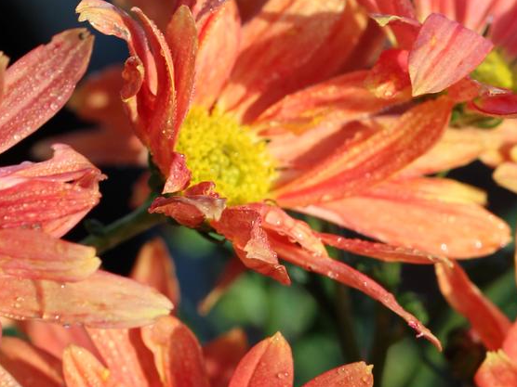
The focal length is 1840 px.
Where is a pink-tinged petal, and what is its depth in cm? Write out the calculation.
Location: (420, 216)
Endpoints: (305, 209), (510, 231)
Size in the image = √((510 − 305)² + (231 − 209)²) = 206 px
True size ≈ 2.2 cm
Depth = focal length × true size ÷ size in the image = 1840 × 2.2 ÷ 206 = 19.7 cm
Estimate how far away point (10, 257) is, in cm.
17.6
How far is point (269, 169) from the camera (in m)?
0.207
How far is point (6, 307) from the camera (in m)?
0.177
